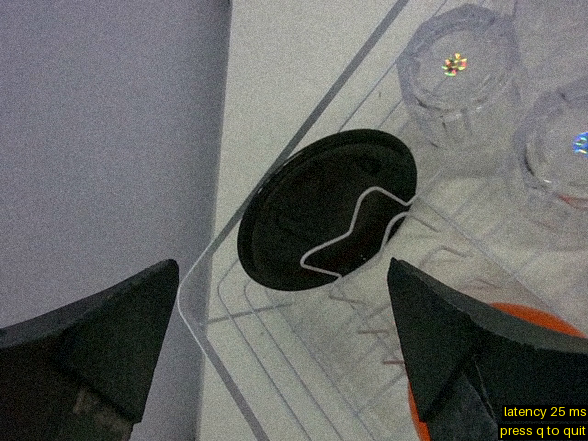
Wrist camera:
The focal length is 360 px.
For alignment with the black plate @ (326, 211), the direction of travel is right.
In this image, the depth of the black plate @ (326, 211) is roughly 26 centimeters.
